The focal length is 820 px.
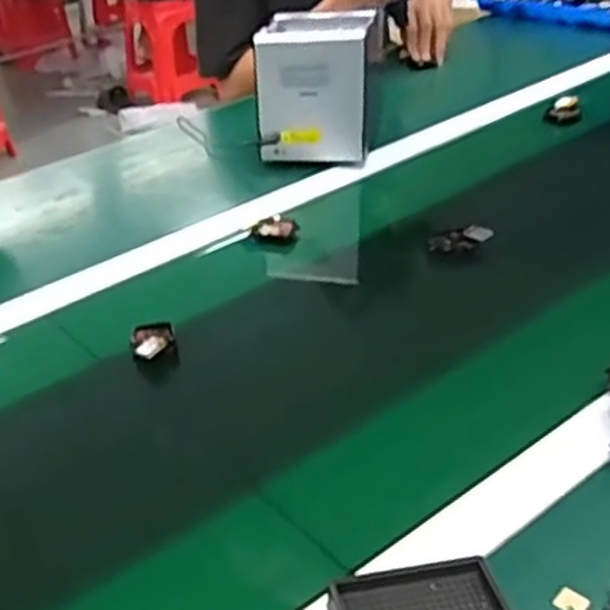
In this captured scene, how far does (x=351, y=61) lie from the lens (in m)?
0.938

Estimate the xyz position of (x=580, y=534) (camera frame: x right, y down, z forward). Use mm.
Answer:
(164, 139, 505)

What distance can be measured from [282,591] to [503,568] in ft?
0.426

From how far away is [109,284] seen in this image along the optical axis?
0.799m

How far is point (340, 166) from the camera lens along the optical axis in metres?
1.000

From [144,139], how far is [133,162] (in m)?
0.062

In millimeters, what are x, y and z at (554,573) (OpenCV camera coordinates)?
(144, 156, 483)

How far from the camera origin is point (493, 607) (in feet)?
1.457

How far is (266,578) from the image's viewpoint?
1.595ft

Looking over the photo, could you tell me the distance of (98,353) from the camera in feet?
2.253

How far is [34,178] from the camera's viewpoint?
1.027 m

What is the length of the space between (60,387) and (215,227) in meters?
0.290

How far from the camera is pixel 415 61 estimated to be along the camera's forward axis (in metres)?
1.318

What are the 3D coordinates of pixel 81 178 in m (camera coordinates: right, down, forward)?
(-0.284, -0.159, 1.030)

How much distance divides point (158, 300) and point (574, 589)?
0.474 m

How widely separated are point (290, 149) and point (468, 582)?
0.647 metres

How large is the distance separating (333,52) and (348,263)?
0.256m

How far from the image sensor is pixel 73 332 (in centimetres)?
72.0
